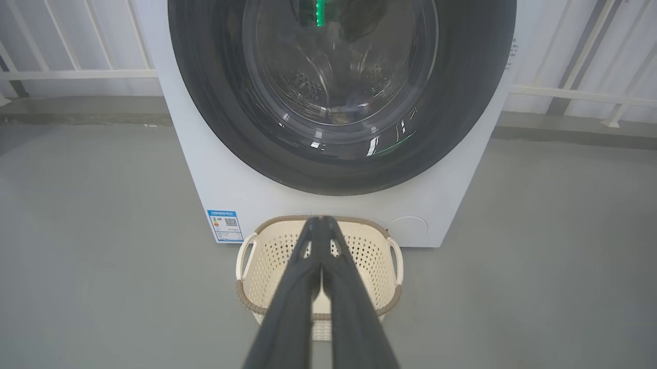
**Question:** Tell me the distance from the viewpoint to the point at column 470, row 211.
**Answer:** Approx. 769 millimetres

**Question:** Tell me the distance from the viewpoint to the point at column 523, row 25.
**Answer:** Approx. 348 millimetres

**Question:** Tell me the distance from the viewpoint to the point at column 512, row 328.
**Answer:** Approx. 478 millimetres

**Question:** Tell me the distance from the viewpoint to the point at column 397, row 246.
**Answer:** Approx. 471 millimetres

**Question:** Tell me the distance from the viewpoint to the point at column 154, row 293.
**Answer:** Approx. 518 millimetres

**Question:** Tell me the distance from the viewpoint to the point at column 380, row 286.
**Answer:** Approx. 514 millimetres

